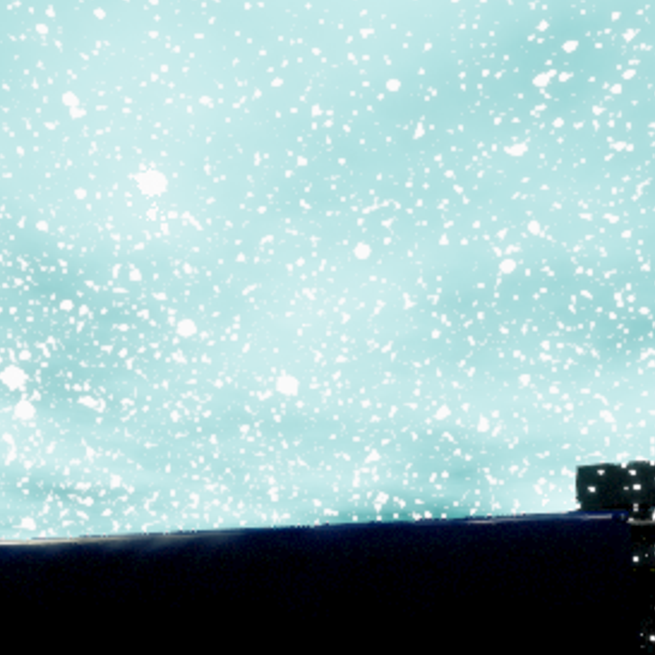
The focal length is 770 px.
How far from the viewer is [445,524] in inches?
99.8

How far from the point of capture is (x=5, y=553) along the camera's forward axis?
297 cm

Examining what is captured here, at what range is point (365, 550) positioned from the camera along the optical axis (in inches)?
99.9

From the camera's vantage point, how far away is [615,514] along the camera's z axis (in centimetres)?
241

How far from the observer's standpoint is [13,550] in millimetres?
2966

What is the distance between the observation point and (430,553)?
247cm
